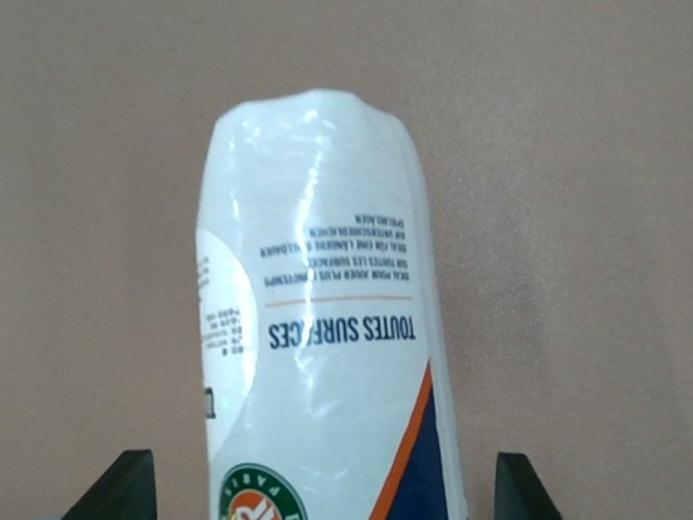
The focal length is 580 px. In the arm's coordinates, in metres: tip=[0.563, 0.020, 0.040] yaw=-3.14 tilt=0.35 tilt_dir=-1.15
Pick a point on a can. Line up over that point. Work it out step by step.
Can: pixel (314, 292)
Spot straight below the gripper: (325, 486)
Gap right in the picture ≈ 0.004 m
Gap up in the picture ≈ 0.051 m
Picture right, in the arm's axes = (cos(yaw), sin(yaw)) = (cos(-3.14), sin(-3.14)) = (-1.000, -0.002)
Picture up, in the arm's axes = (-sin(yaw), cos(yaw)) = (0.002, -1.000)
Move = gap right × picture right + gap up × picture up = 0.004 × (-1.000, -0.002) + 0.051 × (0.002, -1.000) = (-0.004, -0.051) m
Goal = tip + move = (0.563, 0.020) + (-0.004, -0.051) = (0.559, -0.031) m
Distance to move = √((-0.004)² + (-0.051)²) = 0.051 m
Already lined up (within 0.02 m)? 0.051 ≥ 0.02, so no
